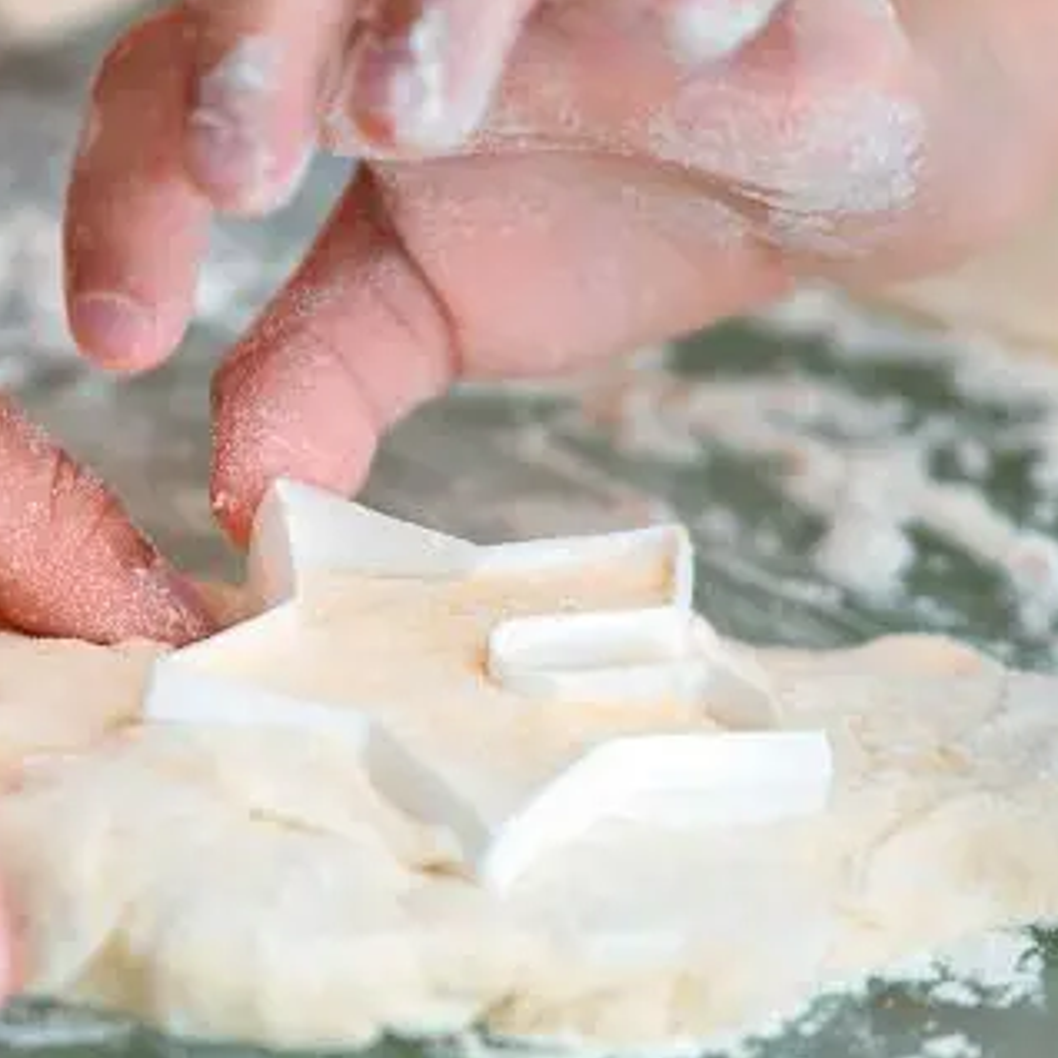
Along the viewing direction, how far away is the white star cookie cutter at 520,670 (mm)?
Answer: 351 millimetres from the camera.
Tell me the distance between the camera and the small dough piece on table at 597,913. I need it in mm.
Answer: Approximately 328 millimetres.
